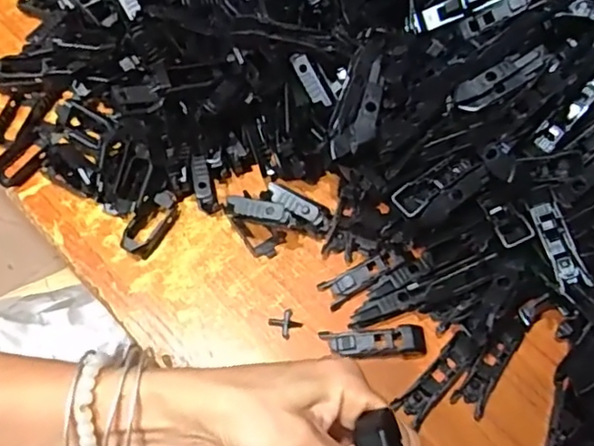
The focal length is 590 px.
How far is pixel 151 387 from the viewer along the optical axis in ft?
0.947

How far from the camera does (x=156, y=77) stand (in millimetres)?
409

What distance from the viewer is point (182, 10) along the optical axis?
434 millimetres

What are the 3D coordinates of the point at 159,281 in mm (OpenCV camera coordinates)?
(-96, 41, 407)

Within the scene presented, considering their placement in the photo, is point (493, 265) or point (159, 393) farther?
point (493, 265)

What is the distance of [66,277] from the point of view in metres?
0.486

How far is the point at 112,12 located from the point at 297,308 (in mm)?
272

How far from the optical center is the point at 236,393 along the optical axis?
0.894 feet

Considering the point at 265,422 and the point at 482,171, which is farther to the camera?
the point at 482,171

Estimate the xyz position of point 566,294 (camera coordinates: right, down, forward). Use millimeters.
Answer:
(165, 44, 361)

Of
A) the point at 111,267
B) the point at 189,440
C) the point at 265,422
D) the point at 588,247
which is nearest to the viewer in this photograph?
the point at 265,422

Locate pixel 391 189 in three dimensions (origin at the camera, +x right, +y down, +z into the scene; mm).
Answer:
(60, -21, 372)

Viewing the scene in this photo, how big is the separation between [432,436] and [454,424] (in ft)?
0.053

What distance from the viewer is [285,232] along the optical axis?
422mm

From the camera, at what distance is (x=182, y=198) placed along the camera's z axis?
432 mm

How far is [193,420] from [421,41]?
323mm

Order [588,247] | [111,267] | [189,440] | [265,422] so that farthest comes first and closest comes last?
[111,267]
[588,247]
[189,440]
[265,422]

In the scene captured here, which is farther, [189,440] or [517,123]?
[517,123]

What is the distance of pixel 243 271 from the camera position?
0.411m

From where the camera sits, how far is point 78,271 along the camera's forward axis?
1.345 feet

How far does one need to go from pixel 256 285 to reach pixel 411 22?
0.786 feet

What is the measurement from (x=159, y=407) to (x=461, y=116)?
0.258 m

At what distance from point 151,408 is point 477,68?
0.961 feet
